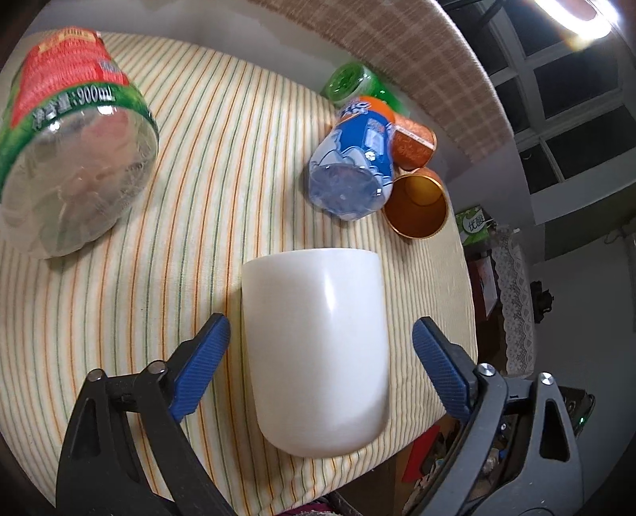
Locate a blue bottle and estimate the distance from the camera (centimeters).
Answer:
(352, 166), 15.3 centimeters

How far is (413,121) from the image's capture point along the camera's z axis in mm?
261

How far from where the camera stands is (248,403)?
0.394 feet

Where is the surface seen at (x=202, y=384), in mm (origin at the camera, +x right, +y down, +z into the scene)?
(-45, 52, 77)

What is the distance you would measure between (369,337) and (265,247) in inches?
3.64

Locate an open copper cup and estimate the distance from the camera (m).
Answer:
[414, 208], 0.275 m

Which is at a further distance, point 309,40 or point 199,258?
point 309,40

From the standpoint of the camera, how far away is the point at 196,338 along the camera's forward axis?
8.7 centimetres

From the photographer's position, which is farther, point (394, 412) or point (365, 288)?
point (394, 412)

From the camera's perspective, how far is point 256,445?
112 millimetres

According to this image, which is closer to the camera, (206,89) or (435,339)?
(435,339)

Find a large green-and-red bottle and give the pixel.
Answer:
(68,146)

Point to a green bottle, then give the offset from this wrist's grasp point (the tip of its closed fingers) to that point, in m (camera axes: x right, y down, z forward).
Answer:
(350,85), offset (0.038, -0.231, 0.109)

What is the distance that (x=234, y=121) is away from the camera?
16.9 centimetres

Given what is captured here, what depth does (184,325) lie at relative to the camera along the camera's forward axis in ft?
0.371

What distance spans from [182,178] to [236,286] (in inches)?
3.03

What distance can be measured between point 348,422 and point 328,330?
1.66 inches

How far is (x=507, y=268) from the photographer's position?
0.874 m

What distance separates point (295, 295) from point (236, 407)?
0.086 m

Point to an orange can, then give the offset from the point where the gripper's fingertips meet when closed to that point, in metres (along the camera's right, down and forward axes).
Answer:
[412, 142], offset (0.113, -0.165, 0.127)

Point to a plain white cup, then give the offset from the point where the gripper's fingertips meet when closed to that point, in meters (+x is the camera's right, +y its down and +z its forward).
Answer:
[316, 345], offset (-0.001, 0.001, -0.042)

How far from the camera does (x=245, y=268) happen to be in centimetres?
10.8

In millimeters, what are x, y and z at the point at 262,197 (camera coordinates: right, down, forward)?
(-39, -38, 168)
